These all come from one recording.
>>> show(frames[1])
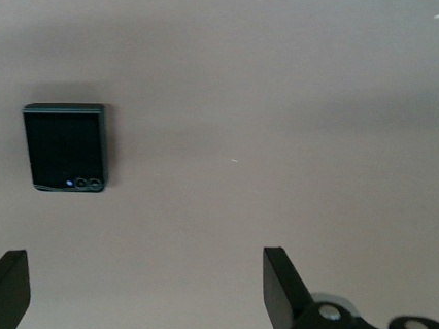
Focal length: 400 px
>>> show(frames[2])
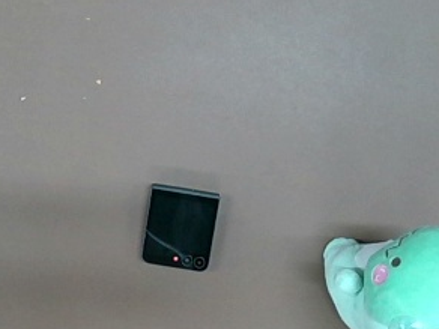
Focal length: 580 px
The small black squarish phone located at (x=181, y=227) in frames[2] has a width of 0.071 metres.
